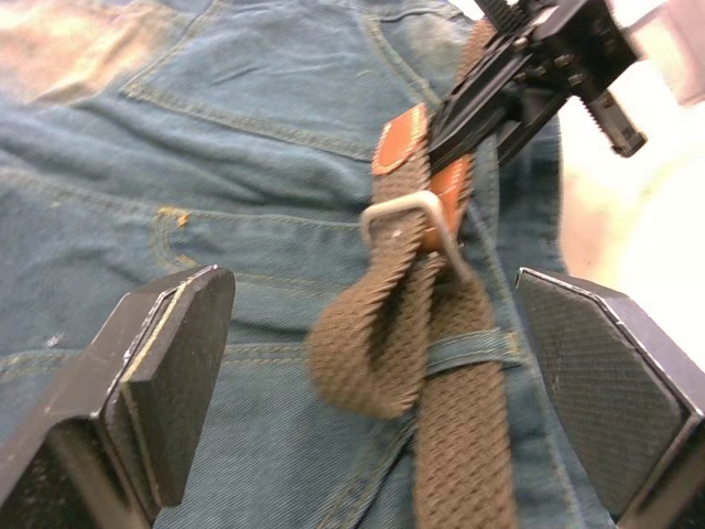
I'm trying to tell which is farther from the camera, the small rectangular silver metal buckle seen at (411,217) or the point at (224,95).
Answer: The point at (224,95).
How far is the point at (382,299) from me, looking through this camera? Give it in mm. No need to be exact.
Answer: 152mm.
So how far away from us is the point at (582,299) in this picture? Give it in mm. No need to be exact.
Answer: 80mm.
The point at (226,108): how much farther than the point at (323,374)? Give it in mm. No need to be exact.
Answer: 117mm.
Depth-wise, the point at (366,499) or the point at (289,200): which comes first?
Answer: The point at (366,499).
